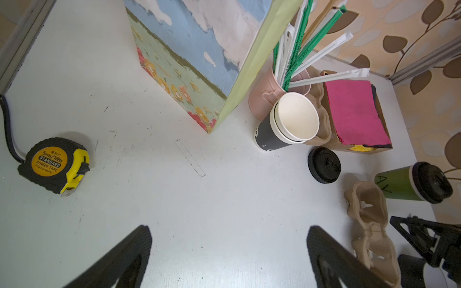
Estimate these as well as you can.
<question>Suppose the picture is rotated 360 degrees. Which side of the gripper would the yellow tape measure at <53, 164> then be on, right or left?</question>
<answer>Left.</answer>
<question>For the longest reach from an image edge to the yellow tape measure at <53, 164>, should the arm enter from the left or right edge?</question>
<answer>Right.</answer>
